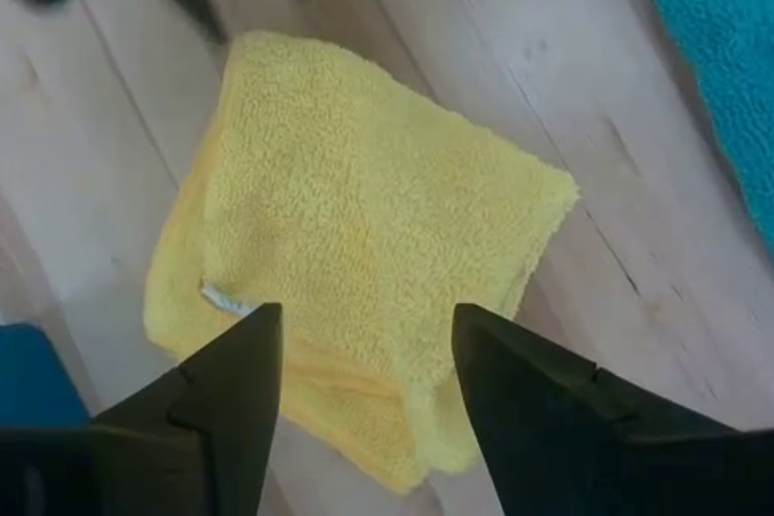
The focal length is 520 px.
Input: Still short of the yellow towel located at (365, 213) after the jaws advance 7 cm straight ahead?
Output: Yes
